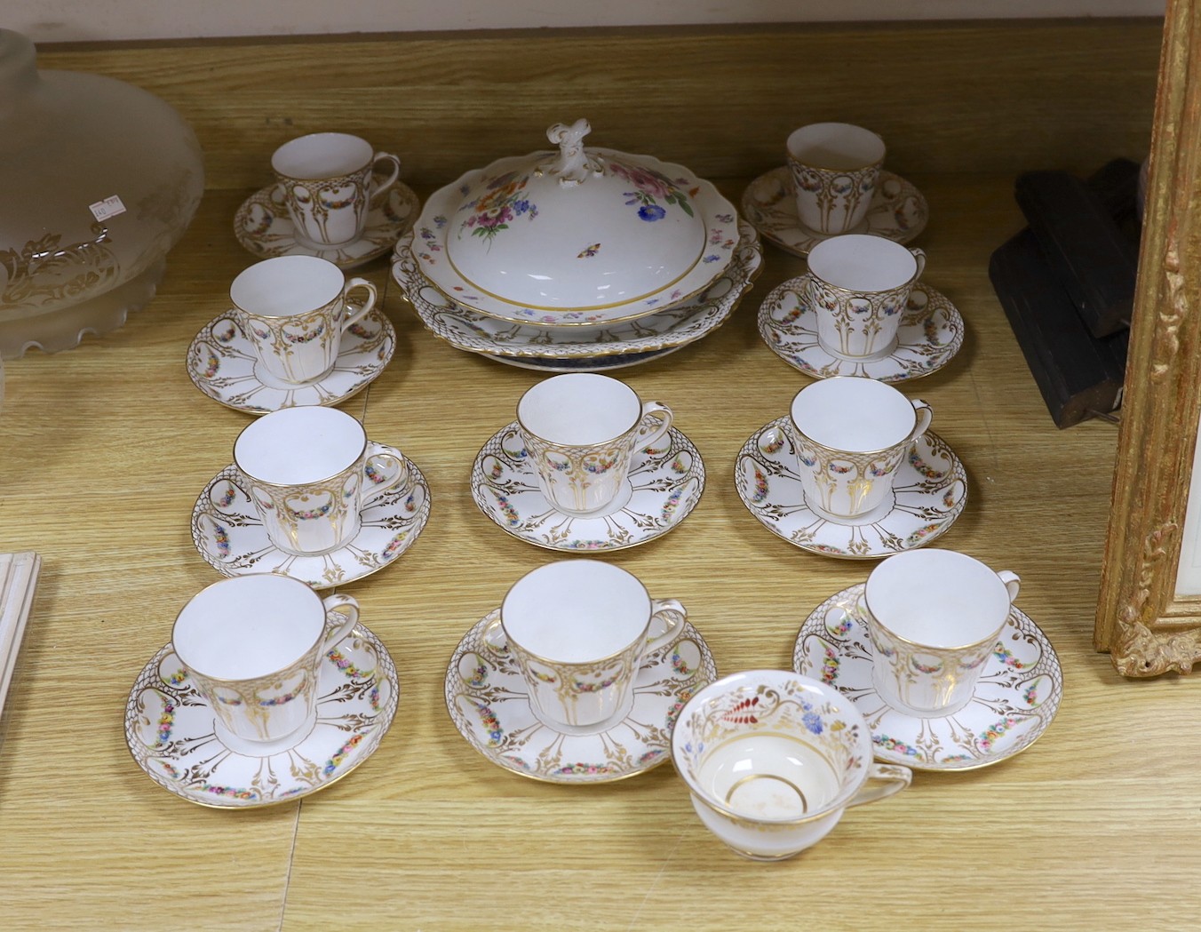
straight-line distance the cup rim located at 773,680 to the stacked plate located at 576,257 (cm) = 35.2
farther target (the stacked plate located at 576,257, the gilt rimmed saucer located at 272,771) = stacked plate
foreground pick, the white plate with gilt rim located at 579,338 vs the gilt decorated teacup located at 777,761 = gilt decorated teacup
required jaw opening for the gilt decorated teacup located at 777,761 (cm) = 11.4
